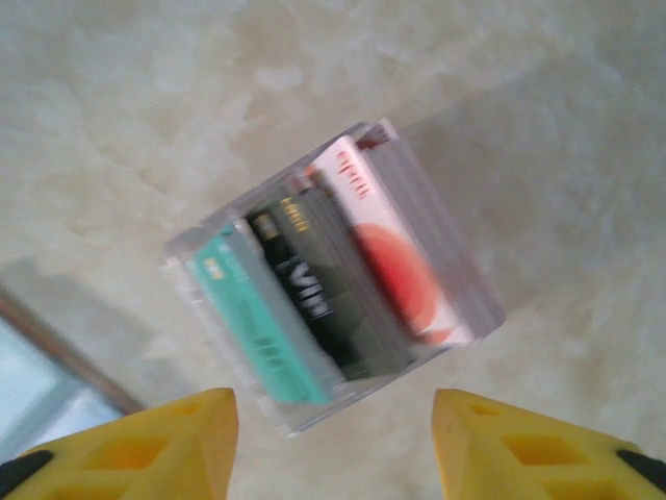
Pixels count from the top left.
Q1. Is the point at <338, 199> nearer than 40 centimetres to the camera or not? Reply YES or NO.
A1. YES

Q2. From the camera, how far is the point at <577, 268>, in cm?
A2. 25.2 centimetres

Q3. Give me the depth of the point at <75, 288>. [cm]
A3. 21.4 centimetres

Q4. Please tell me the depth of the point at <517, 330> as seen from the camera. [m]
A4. 0.246 metres

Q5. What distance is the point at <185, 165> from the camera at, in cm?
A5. 22.1 centimetres

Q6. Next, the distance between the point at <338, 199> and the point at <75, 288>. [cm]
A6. 15.0 centimetres

